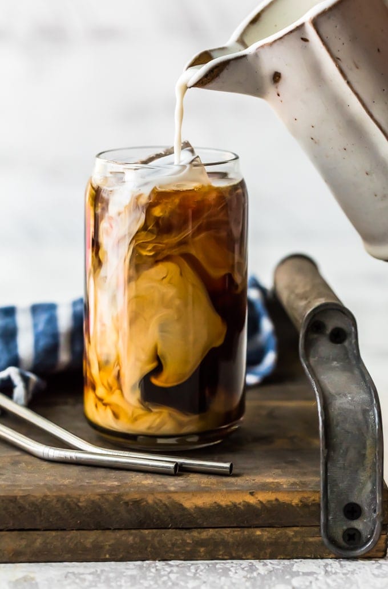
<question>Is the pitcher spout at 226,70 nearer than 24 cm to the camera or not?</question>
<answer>no</answer>
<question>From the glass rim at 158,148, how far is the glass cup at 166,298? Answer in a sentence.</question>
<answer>My estimate is 9 cm.</answer>
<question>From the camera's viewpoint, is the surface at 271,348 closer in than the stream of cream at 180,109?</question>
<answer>no</answer>
